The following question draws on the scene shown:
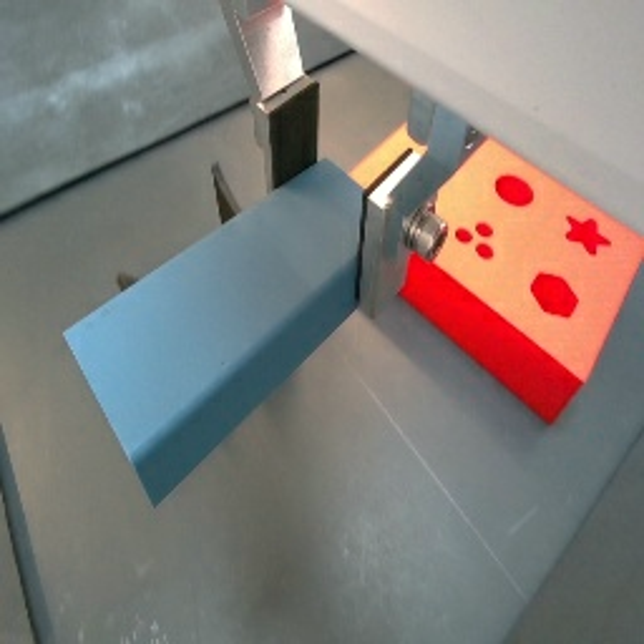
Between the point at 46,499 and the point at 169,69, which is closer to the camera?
the point at 46,499

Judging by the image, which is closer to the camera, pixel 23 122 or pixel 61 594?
pixel 61 594

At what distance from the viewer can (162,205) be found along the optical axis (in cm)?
42.2

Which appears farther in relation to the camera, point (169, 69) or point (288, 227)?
point (169, 69)

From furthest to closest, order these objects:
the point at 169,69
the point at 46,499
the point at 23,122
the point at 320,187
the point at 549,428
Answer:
the point at 169,69
the point at 23,122
the point at 549,428
the point at 46,499
the point at 320,187

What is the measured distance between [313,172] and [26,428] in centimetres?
28.3

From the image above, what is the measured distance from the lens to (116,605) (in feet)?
0.801

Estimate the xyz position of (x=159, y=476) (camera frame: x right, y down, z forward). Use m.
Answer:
(-0.042, 0.032, 0.106)

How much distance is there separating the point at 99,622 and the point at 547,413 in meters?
0.329

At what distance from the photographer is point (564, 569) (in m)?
0.245

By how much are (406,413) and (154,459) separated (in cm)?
23.7

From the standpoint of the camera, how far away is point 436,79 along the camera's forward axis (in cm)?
7.1

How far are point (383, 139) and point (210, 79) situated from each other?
22.6cm

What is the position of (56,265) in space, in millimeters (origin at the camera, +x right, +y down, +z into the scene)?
(-252, -41, 380)

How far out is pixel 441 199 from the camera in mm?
352

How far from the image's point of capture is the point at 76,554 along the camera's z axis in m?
0.258

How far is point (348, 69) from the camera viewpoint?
56.5cm

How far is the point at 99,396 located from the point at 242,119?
448 millimetres

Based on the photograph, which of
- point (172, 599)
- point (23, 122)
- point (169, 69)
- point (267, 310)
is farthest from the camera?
point (169, 69)

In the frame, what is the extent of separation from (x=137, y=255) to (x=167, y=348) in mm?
309

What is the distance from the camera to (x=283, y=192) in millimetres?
151

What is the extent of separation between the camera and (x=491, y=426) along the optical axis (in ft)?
0.996

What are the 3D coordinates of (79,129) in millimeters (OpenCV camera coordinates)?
(-262, -161, 433)
